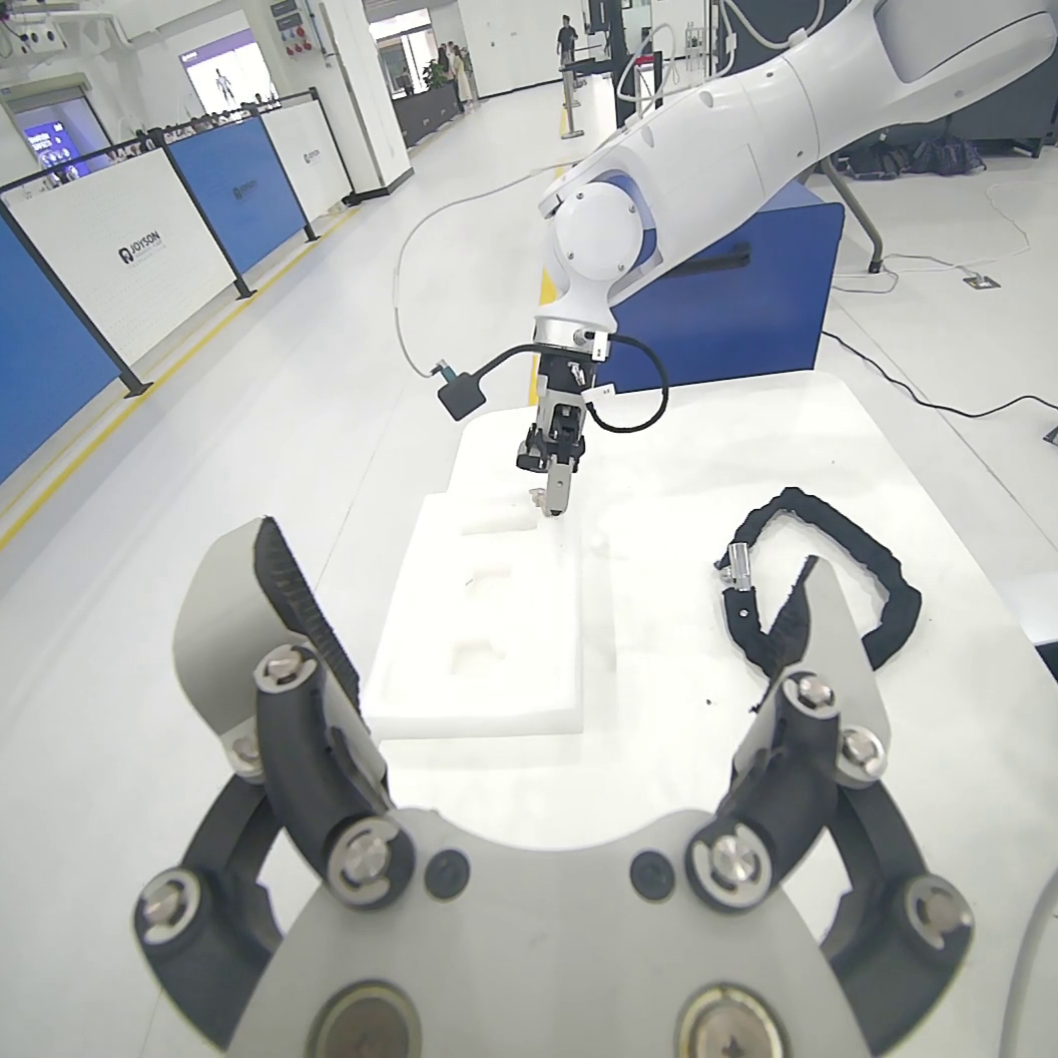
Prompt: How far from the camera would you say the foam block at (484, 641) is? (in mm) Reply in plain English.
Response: The camera is separated from the foam block at (484, 641) by 470mm.

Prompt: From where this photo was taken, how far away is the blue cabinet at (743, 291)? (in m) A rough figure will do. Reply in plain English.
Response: The depth of the blue cabinet at (743, 291) is 0.72m.

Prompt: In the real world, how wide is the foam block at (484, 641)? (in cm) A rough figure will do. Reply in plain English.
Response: The true width of the foam block at (484, 641) is 20cm.

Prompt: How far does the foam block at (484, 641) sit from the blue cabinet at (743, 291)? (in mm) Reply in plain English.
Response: The segment joining the blue cabinet at (743, 291) and the foam block at (484, 641) has a length of 649mm.

